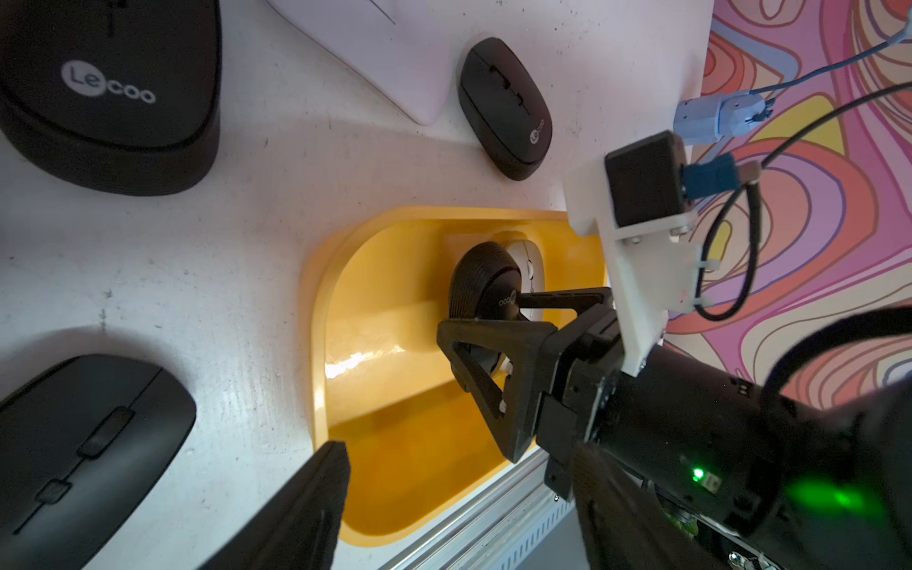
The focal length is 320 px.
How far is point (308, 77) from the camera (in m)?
0.163
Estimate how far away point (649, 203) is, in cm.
13.2
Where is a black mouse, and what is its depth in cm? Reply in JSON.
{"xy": [501, 101], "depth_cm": 22.1}
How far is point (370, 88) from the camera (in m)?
0.185
